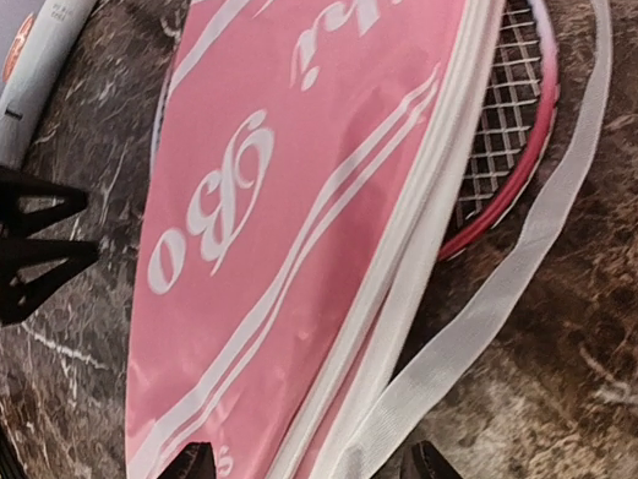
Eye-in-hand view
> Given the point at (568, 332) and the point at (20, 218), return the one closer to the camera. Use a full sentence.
In the comparison between the point at (568, 332) and the point at (20, 218), the closer to the camera is the point at (568, 332).
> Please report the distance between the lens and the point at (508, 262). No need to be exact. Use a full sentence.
The point at (508, 262) is at a depth of 148 mm.
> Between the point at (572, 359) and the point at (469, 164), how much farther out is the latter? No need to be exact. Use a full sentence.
The point at (469, 164) is more remote from the camera than the point at (572, 359) by 32 mm.
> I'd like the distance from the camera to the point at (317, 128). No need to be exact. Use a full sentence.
Measured from the camera, the point at (317, 128) is 171 mm away.
